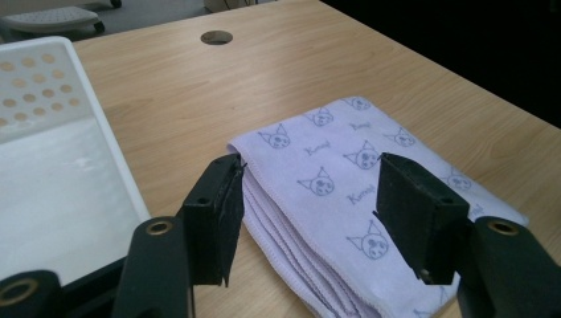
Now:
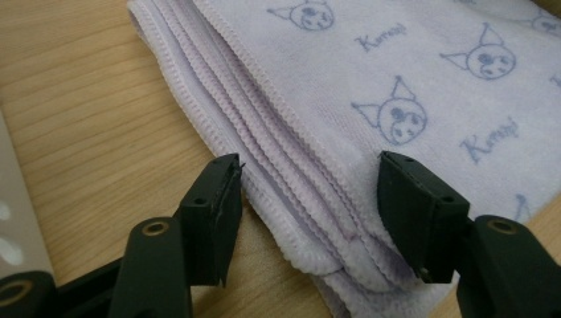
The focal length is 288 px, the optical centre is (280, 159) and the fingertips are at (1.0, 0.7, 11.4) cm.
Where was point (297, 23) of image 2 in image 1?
[314, 191]
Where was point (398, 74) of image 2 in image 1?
[371, 219]
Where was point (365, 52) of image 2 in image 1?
[353, 205]
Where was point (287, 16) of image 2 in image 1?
[309, 186]
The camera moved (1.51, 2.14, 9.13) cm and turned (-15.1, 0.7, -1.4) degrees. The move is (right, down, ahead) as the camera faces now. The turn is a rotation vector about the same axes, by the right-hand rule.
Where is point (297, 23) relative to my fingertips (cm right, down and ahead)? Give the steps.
In image 1: (314, 191)
Lens distortion: small
Corrected for the turn = (314, 191) rotated by (15.1, -0.7, 1.4) degrees = (311, 115)
Shift in y = 115 - 23 = 92 px
Pixels from centre = 115 - 159 = -44 px
Depth = (focal length * move down - pixels from centre * move ahead) / shift = (288 * 2.14 - (-44) * 9.13) / 92 = (616.32 - (-401.72)) / 92 = 1018.04 / 92 = 11.1 cm
Right of the camera = (x - centre x) * depth / focal length = (297 - 280) * 11.1 / 288 = 0.7 cm
Down from the camera = (y - centre y) * depth / focal length = (23 - 159) * 11.1 / 288 = -5.2 cm
From the fingertips = (right, down, depth) - fingertips = (0.7, -5.2, 11.1) - (1.0, 0.7, 11.4) = (-0.3, -5.9, -0.3) cm
Between the fingers? no
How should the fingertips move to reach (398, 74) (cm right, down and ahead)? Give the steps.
In image 1: (371, 219)
Lens distortion: small
Corrected for the turn = (371, 219) rotated by (15.1, -0.7, 1.4) degrees = (365, 144)
Shift in y = 144 - 74 = 70 px
Pixels from centre = 144 - 159 = -15 px
Depth = (focal length * move down - pixels from centre * move ahead) / shift = (288 * 2.14 - (-15) * 9.13) / 70 = (616.32 - (-136.95)) / 70 = 753.27 / 70 = 10.8 cm
Right of the camera = (x - centre x) * depth / focal length = (398 - 280) * 10.8 / 288 = 4.4 cm
Down from the camera = (y - centre y) * depth / focal length = (74 - 159) * 10.8 / 288 = -3.2 cm
From the fingertips = (right, down, depth) - fingertips = (4.4, -3.2, 10.8) - (1.0, 0.7, 11.4) = (3.4, -3.9, -0.6) cm
Between the fingers? no
